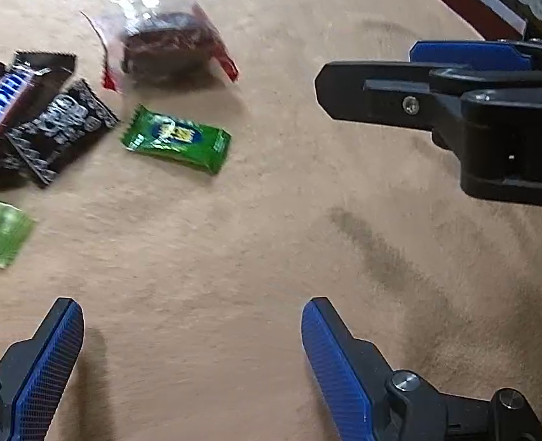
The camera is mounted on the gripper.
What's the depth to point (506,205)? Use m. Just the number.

0.211

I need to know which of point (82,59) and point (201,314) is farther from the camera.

point (82,59)

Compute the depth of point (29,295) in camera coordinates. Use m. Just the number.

0.119

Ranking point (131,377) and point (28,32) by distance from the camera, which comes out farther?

point (28,32)

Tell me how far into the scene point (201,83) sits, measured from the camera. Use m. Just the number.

0.194

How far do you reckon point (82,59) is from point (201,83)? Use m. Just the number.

0.069

